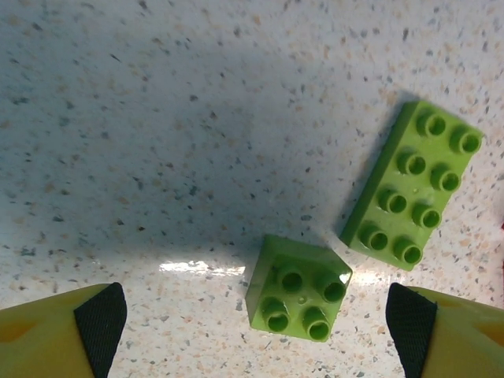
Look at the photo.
Would pulling the longer yellow-green lego at (414, 186) toward the small yellow-green lego at (299, 298) mean dragging it to the right in the image?
Answer: no
If the wrist turned the camera toward the longer yellow-green lego at (414, 186), would it be turning right or left?
Answer: right
